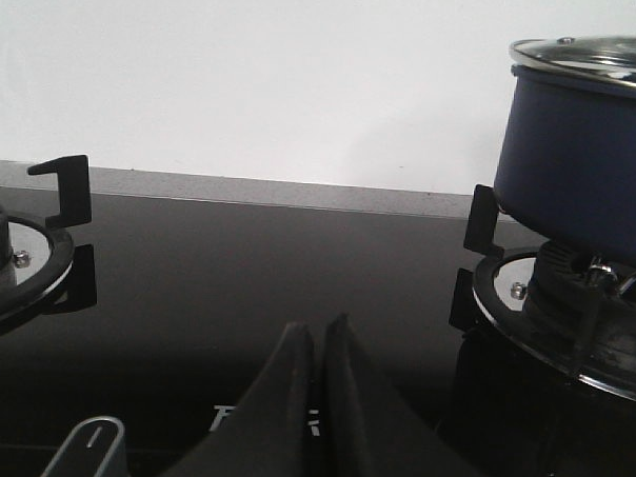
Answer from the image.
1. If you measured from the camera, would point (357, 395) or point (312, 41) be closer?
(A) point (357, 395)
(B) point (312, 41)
(A) point (357, 395)
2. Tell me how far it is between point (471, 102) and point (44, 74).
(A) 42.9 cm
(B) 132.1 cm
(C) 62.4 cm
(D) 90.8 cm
(A) 42.9 cm
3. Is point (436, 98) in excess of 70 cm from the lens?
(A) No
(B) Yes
(A) No
